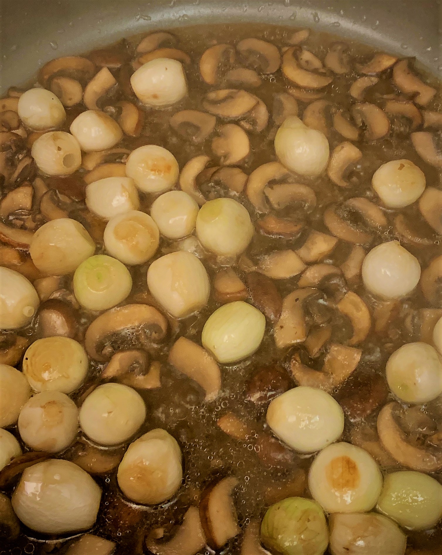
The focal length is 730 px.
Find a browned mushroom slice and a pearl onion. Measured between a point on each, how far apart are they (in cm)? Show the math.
Browned mushroom slice: at (121, 323), depth ≈ 28.3 cm
Pearl onion: at (56, 498), depth ≈ 24.9 cm
Gap in the image plane ≈ 6.0 cm
Depth gap = 28.3 − 24.9 = 3.4 cm
Straight-line distance = √(gap in the image plane² + depth gap²) = √(6.0² + 3.4²) = 6.9 cm
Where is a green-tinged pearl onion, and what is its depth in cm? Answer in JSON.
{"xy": [233, 332], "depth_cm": 27.4}
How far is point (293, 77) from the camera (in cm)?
33.6
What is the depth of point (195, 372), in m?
0.278
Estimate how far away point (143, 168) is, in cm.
30.5
